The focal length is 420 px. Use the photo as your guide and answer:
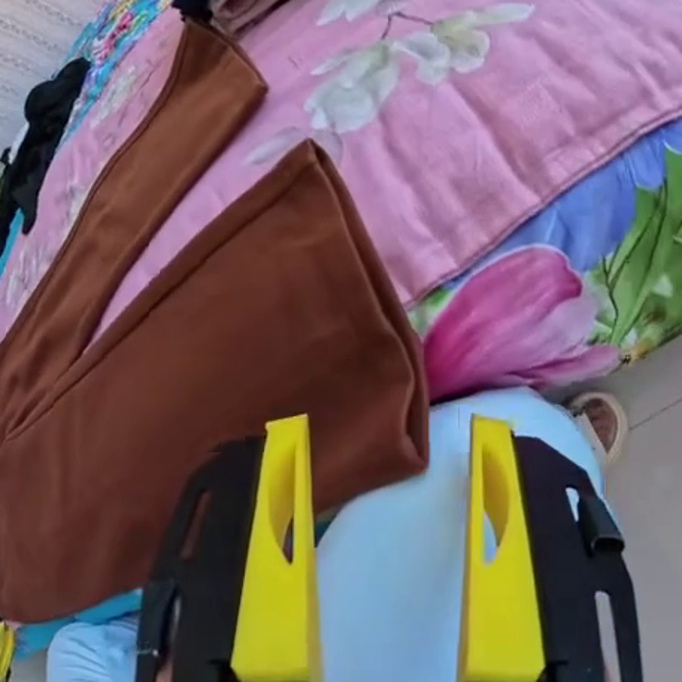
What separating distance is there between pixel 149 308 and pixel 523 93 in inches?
10.99

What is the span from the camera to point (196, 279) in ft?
0.915

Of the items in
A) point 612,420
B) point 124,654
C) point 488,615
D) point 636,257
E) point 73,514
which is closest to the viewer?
point 488,615

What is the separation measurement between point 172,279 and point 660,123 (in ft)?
0.995

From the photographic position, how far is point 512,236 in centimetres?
18.2

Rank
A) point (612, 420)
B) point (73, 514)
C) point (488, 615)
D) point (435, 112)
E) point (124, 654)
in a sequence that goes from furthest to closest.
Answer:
point (612, 420) > point (124, 654) > point (73, 514) > point (435, 112) > point (488, 615)

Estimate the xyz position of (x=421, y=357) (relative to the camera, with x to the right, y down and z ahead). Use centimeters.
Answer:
(3.9, 0.7, 20.1)

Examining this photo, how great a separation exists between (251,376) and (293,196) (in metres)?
0.107

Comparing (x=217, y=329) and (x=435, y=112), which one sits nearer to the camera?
(x=435, y=112)

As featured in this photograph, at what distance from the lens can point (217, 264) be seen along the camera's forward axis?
268mm

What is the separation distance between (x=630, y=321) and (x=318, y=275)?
16.8 cm

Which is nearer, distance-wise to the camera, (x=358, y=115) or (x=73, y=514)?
(x=358, y=115)

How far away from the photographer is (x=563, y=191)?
0.552ft

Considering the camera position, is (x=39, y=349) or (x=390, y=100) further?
(x=39, y=349)

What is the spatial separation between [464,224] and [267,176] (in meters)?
0.122

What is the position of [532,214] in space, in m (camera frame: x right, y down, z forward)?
(0.084, -0.060, 0.176)

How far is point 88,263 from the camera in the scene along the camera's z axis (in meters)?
0.424

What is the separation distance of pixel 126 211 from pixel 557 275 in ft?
1.268

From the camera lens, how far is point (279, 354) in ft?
0.776

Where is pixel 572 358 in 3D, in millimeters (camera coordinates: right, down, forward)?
(120, 6, 197)

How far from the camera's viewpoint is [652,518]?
46.4 centimetres

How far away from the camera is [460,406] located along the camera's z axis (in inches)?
8.10

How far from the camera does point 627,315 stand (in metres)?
0.187
